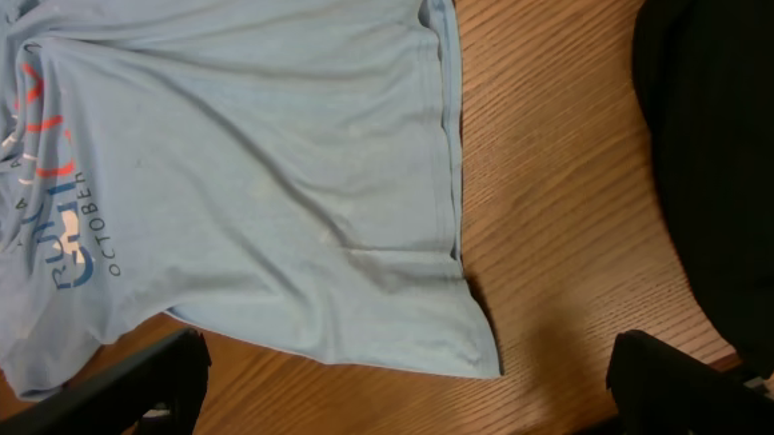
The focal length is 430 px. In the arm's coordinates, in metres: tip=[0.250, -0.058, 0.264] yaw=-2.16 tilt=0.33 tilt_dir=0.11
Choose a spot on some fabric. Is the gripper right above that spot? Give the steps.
Fabric: at (223, 88)
Going straight down, the gripper lands at: (483, 178)
Error right in the picture: about -0.241 m
Error up in the picture: about 0.076 m
Picture right, in the arm's axes = (cos(yaw), sin(yaw)) = (cos(-2.16), sin(-2.16)) = (-0.556, -0.831)
Picture up, in the arm's axes = (-sin(yaw), cos(yaw)) = (0.831, -0.556)
Move = error right * picture right + error up * picture up = -0.241 * (-0.556, -0.831) + 0.076 * (0.831, -0.556) = (0.197, 0.158) m
Target = tip + move = (0.250, -0.058) + (0.197, 0.158) = (0.447, 0.100) m
Distance to move = sqrt(0.197^2 + 0.158^2) = 0.253 m
Lined up (within 0.02 m)? 0.253 >= 0.02, so no
